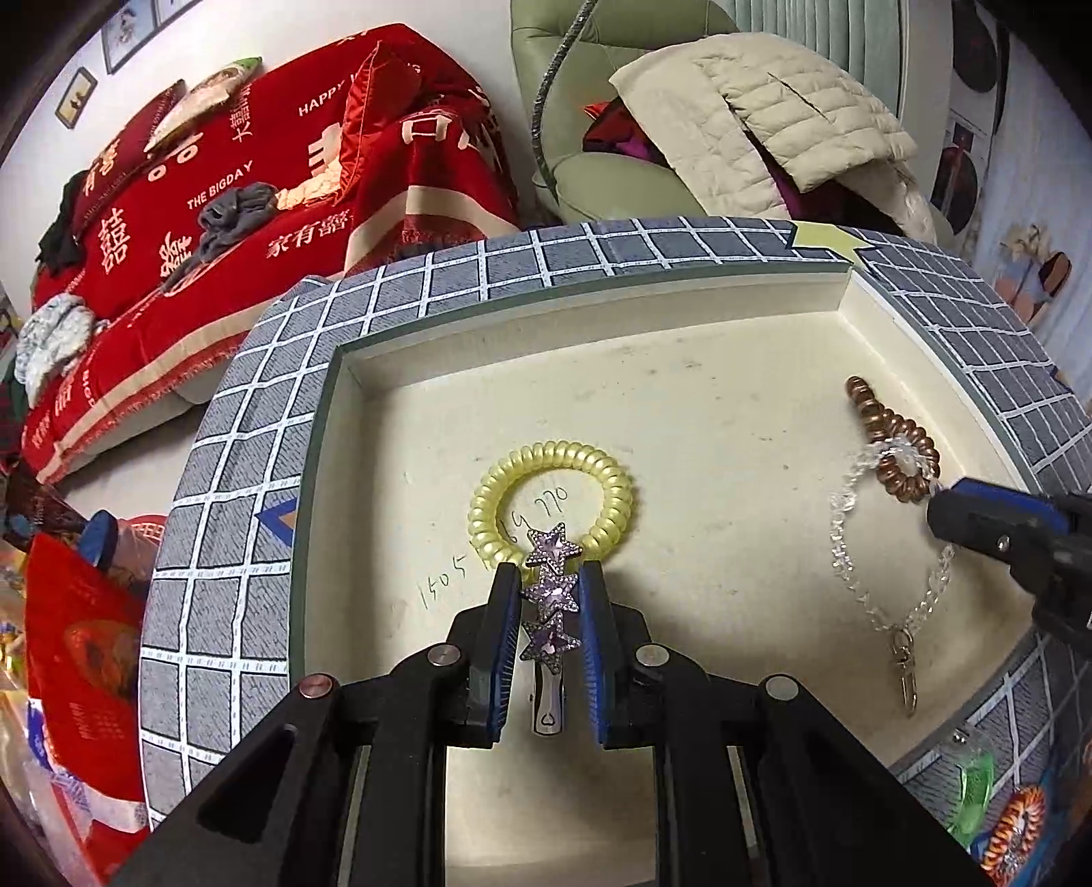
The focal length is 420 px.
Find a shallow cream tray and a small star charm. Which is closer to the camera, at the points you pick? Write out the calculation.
Shallow cream tray: at (710, 386), depth ≈ 17.6 cm
Small star charm: at (551, 549), depth ≈ 13.1 cm
Depths: 13.1 < 17.6
Answer: small star charm
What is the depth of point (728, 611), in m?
0.121
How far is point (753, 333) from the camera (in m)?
0.196
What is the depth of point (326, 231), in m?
0.670
